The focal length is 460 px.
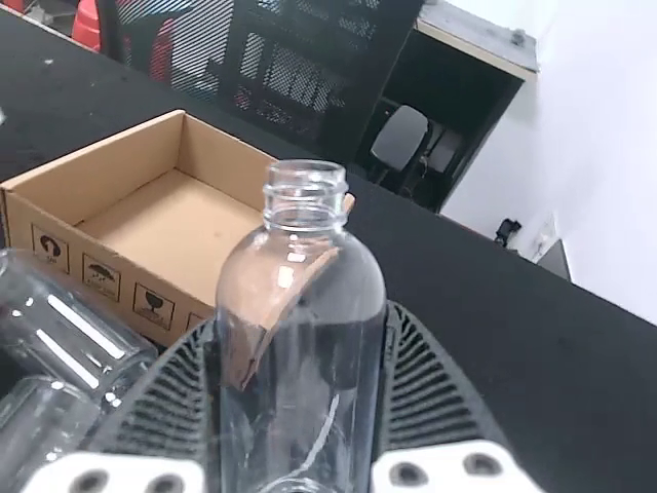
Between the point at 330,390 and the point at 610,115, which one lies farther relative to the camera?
the point at 610,115

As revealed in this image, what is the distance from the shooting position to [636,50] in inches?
38.77

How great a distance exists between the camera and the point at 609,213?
39.68 inches

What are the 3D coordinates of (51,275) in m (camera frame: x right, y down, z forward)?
(-0.140, 0.018, 0.241)

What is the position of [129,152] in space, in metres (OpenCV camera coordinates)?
(-0.133, -0.062, 0.322)

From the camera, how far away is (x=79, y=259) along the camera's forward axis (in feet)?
0.82

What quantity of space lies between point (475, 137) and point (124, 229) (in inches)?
55.13

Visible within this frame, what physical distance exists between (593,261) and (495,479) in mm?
1118

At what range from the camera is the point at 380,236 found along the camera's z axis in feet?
1.33

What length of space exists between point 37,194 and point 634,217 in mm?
1019

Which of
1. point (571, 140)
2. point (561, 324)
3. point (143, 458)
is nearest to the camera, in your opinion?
point (143, 458)

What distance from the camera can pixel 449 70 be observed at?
4.720 ft

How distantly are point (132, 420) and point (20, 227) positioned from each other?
214mm

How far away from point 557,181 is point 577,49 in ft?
1.14

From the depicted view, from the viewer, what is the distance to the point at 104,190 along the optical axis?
1.032 feet

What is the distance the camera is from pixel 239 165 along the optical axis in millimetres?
364

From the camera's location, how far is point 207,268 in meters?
0.32

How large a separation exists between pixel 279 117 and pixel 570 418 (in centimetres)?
51.5

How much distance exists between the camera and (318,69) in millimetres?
609

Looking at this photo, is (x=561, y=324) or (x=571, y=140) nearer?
(x=561, y=324)

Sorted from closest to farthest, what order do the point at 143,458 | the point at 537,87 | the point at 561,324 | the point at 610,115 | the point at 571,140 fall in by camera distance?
the point at 143,458 < the point at 561,324 < the point at 610,115 < the point at 571,140 < the point at 537,87

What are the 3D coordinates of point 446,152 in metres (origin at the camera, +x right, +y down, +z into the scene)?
(0.420, -0.304, 1.583)

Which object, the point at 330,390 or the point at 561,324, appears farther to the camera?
the point at 561,324
